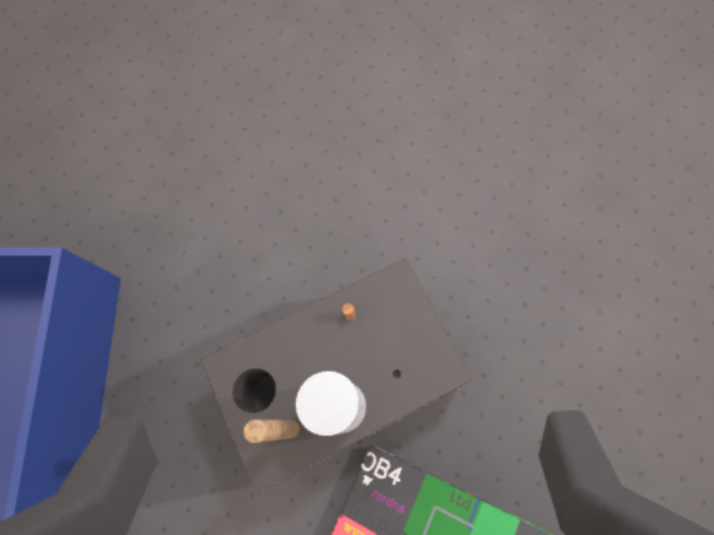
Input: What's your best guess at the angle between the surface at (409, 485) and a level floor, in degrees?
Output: ~18°
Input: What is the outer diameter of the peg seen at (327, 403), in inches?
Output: ~1.0 inches
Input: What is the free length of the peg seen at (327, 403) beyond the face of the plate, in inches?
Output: ~2.0 inches
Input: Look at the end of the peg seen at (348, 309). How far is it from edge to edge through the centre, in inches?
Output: ~0.2 inches
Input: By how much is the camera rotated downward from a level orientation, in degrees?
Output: ~73°
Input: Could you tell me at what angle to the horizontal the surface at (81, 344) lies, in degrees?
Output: ~90°
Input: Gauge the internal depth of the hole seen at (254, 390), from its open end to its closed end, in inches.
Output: ~1.5 inches
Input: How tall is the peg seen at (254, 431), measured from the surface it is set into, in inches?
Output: ~2.7 inches
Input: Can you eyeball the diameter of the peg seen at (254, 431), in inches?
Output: ~0.3 inches
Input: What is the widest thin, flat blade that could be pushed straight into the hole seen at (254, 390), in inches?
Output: ~0.9 inches
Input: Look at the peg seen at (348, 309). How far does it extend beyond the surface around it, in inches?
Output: ~0.5 inches
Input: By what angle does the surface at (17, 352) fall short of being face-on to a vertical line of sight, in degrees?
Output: ~0°
